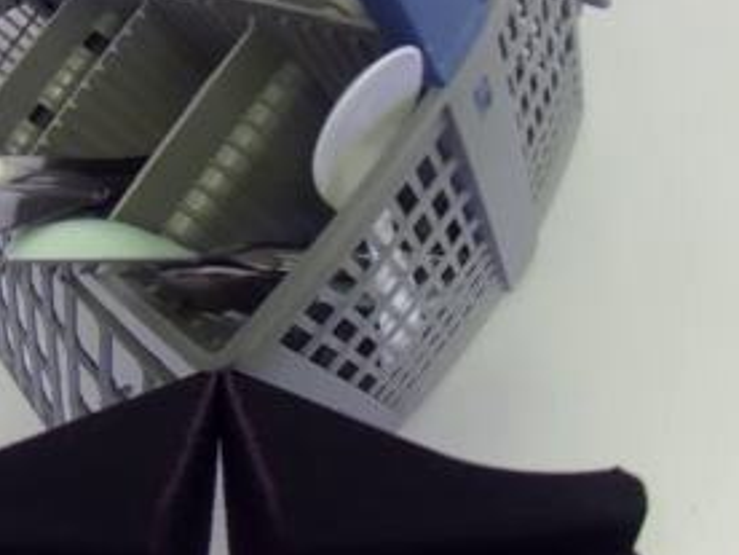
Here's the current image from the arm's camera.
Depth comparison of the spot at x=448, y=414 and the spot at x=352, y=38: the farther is the spot at x=448, y=414.
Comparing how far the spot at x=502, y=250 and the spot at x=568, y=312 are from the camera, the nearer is the spot at x=502, y=250.
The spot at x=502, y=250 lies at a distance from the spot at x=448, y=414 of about 6.2 cm.
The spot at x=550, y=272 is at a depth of 21.0 cm.
